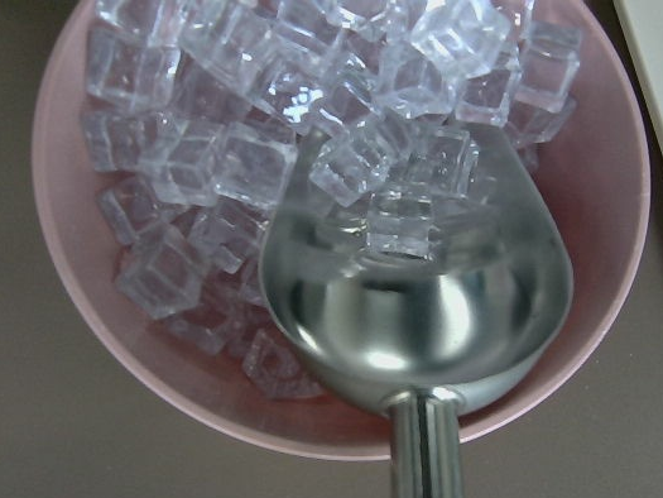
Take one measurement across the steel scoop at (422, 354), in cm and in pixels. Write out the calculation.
Physical size ≈ 6.6 cm
Edge pixels: (336, 392), (571, 290)
Apparent size = sqrt((571 - 336)^2 + (392 - 290)^2) = 256 px
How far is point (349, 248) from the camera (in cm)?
14.9
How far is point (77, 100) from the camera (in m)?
0.19
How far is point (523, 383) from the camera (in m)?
0.19
